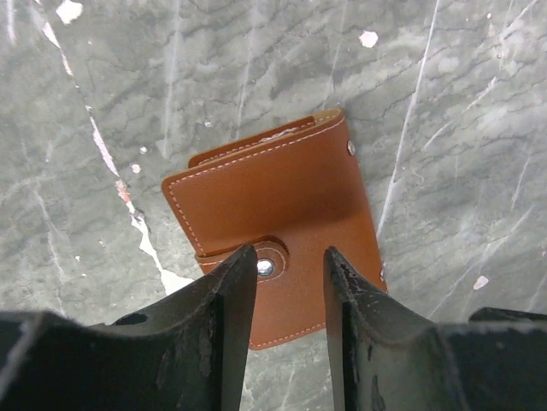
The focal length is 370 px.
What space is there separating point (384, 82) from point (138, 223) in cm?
12.6

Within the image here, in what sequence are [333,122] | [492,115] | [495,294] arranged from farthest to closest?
1. [495,294]
2. [492,115]
3. [333,122]

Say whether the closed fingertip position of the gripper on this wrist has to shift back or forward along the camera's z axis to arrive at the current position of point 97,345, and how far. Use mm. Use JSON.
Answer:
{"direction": "back", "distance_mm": 107}

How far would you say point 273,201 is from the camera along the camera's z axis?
0.16m

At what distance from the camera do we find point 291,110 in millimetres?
159

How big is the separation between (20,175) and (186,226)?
0.227ft

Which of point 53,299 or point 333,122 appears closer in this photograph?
point 333,122

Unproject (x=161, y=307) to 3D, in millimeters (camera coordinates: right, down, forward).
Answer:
(-26, 24, 87)

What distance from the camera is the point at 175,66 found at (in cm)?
14.7

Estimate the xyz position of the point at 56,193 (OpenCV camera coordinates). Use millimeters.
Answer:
(-91, -5, 162)

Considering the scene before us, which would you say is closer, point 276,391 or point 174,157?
point 174,157

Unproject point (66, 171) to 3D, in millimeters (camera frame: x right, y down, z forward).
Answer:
(-85, -14, 159)

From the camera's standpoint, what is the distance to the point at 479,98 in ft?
0.55

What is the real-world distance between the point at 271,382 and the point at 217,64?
18.3cm

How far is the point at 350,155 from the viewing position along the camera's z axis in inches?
6.00

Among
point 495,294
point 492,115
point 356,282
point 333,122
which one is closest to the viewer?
point 356,282

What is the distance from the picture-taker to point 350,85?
15.8cm

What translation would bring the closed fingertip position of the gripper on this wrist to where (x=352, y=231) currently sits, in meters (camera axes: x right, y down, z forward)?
(0.030, -0.006, 0.018)

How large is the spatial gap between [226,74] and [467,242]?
0.517 ft

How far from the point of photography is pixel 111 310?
189mm

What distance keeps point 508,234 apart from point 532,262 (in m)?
0.03

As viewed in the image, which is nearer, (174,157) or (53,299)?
(174,157)

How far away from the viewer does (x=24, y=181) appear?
0.16 m

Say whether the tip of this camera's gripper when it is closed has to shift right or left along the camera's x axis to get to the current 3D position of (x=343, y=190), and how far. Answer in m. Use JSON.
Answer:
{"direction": "right", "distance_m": 0.023}

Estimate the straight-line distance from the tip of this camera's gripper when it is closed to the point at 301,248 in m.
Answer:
0.02

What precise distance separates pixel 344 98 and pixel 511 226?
0.420 ft

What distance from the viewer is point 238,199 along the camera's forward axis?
15.6 centimetres
